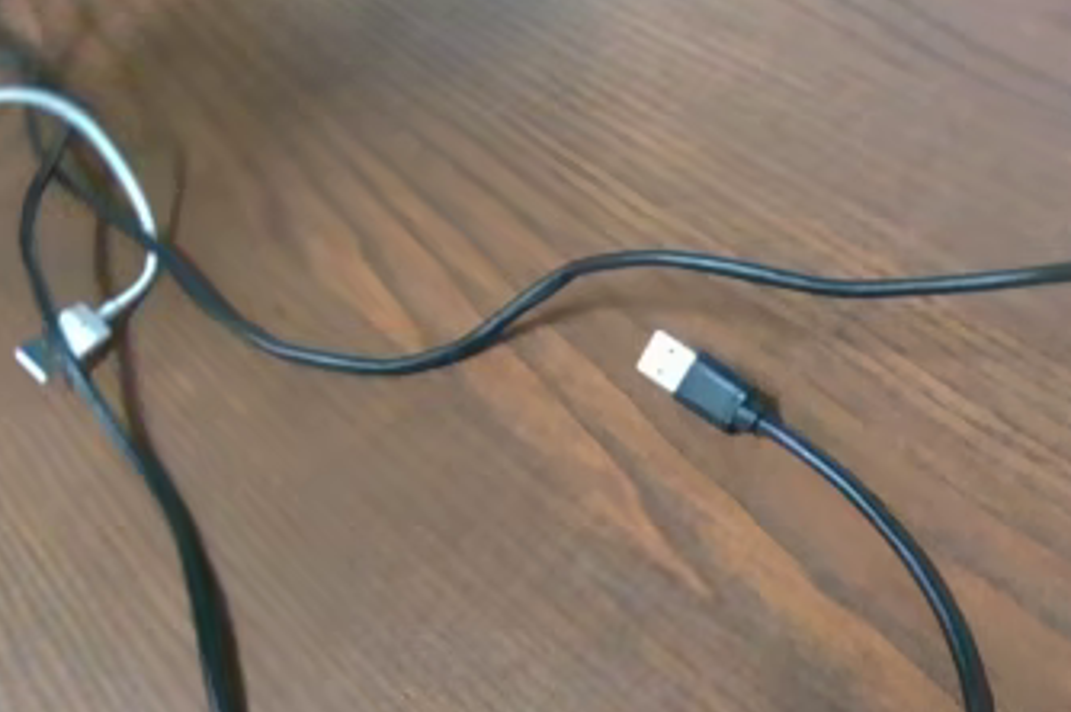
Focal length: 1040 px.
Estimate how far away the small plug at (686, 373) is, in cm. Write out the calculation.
Real size ~ 3.6 cm
Edges: (646, 347), (758, 422)
Size in the image = sqrt((758 - 646)**2 + (422 - 347)**2) = 135 px
Distance from the camera = focal length * real size / size in the image = 1040 * 3.6 / 135 = 27.7 cm
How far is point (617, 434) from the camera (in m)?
0.277
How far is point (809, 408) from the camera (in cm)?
27.3
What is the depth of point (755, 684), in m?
0.234
